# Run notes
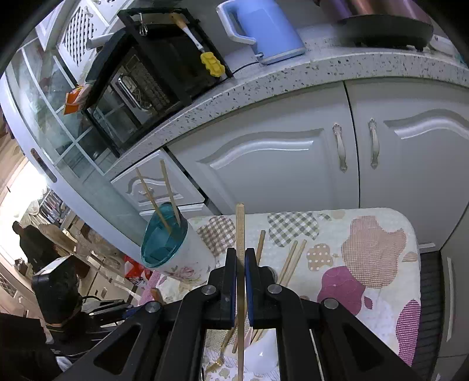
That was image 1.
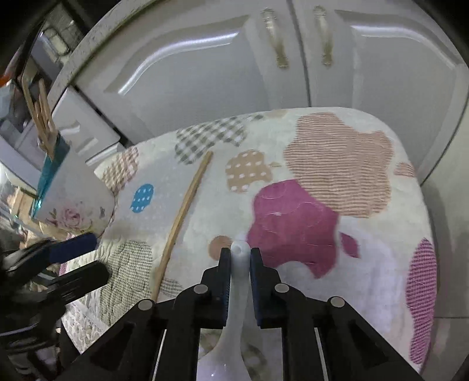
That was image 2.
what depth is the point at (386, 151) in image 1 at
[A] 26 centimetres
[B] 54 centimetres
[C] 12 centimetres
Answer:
A
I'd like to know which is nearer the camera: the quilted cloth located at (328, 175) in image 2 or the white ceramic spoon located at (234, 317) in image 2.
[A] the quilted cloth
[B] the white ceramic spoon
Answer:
B
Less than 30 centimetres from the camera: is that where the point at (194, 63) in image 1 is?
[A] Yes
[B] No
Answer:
B
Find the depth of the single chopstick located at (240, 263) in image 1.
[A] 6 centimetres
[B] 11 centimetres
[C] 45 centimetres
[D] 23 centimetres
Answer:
B
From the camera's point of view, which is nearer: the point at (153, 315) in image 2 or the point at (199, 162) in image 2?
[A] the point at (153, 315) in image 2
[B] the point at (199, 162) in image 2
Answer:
A
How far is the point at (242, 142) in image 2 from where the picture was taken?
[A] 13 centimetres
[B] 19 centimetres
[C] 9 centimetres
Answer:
B
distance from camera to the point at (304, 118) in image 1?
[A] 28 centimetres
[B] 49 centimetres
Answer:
A
